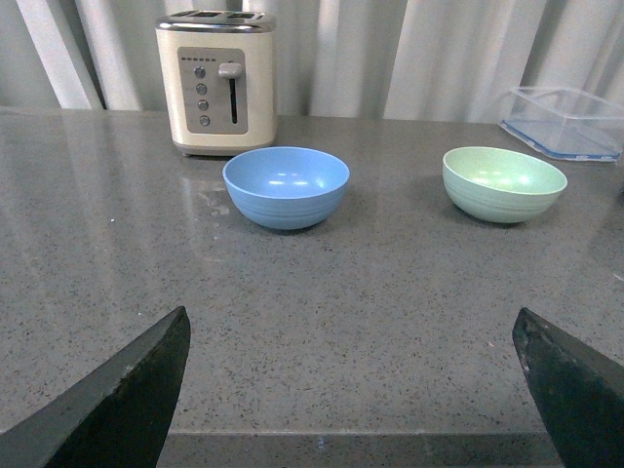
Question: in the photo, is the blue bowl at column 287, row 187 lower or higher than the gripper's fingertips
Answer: Higher.

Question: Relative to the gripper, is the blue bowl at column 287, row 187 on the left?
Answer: Yes.

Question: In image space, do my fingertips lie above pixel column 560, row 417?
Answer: Yes.

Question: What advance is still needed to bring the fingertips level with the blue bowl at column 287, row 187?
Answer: Approx. 366 mm.

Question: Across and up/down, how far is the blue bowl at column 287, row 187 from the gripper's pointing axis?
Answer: Left 38 mm, then down 113 mm.

